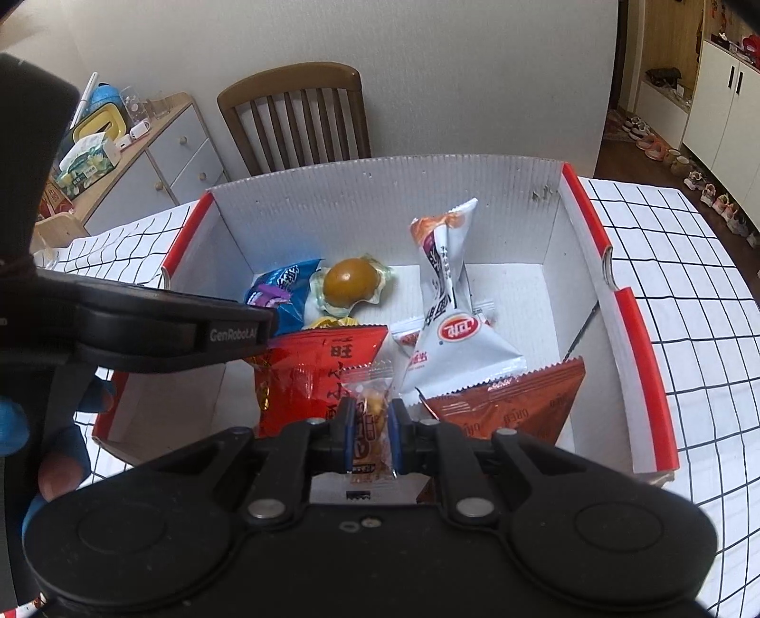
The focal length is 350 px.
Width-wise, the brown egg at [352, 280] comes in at 1.8 in.
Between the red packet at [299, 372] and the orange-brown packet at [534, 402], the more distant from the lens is the red packet.
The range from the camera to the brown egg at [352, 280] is 10.7 in.
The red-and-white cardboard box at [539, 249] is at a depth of 10.6 in.
